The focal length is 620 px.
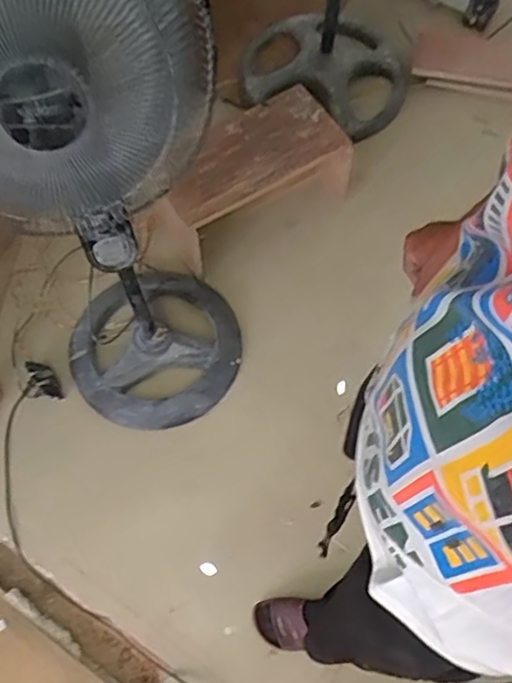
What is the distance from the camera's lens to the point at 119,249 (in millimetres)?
1051

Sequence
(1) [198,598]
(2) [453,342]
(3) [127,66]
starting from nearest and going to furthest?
(2) [453,342] → (3) [127,66] → (1) [198,598]

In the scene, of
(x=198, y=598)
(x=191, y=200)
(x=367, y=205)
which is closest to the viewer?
(x=198, y=598)

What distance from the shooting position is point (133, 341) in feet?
4.82

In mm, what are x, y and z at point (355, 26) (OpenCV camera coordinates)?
(269, -850, 1832)

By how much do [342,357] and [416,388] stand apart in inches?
48.30

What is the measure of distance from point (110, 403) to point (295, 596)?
597 millimetres

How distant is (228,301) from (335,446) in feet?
1.43

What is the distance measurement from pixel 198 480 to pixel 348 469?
0.35 m

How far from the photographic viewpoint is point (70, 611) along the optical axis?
1.29 m

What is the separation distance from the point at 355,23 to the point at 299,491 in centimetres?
128.8

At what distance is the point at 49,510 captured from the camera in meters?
1.40

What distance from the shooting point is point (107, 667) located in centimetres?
122.3

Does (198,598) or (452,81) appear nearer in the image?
(198,598)

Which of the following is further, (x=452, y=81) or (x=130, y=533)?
(x=452, y=81)

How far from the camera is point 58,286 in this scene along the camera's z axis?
1.62 meters

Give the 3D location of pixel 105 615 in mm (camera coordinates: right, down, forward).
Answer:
(-328, 600, 1293)

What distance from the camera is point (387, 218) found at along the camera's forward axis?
1716 mm

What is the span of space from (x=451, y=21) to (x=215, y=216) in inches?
38.62

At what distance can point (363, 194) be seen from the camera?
5.611ft

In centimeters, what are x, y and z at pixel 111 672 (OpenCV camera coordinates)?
(-30.2, 69.0, 122.0)

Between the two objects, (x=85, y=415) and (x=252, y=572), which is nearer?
(x=252, y=572)

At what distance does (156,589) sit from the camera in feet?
4.34
